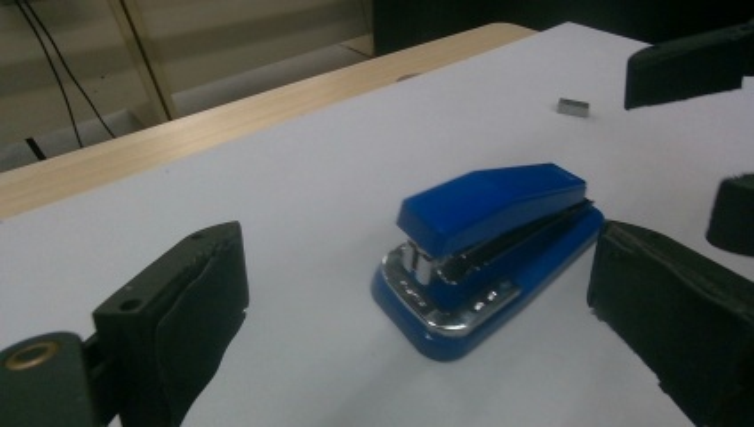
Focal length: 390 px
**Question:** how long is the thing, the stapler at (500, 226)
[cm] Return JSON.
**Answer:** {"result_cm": 11.6}

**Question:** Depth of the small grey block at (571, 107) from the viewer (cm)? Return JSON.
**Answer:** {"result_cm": 31.6}

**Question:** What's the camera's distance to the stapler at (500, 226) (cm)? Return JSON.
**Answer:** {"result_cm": 15.9}

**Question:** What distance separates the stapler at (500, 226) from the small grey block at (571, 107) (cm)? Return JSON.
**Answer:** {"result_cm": 21.3}

